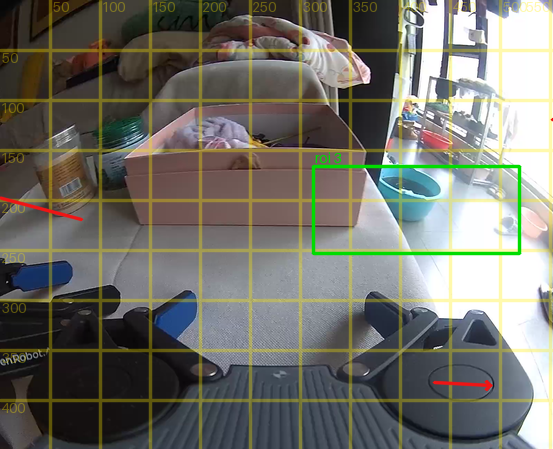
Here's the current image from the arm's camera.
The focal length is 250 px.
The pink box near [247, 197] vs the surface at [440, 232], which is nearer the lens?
In the comparison between the pink box near [247, 197] and the surface at [440, 232], the closer to the camera is the pink box near [247, 197].
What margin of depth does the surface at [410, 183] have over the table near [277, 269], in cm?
The depth of the surface at [410, 183] exceeds that of the table near [277, 269] by 112.0 centimetres.
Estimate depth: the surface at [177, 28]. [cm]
From where the picture was taken, the surface at [177, 28] is about 70.1 centimetres away.
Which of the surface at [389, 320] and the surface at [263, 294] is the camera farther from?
Between the surface at [389, 320] and the surface at [263, 294], the greater distance from the camera belongs to the surface at [263, 294].
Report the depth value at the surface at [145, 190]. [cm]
The camera sees the surface at [145, 190] at a depth of 19.0 centimetres.
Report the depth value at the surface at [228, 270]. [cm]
The surface at [228, 270] sits 17.7 centimetres from the camera.
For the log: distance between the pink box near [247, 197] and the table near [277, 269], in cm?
The pink box near [247, 197] and the table near [277, 269] sit about 6.0 centimetres from each other.
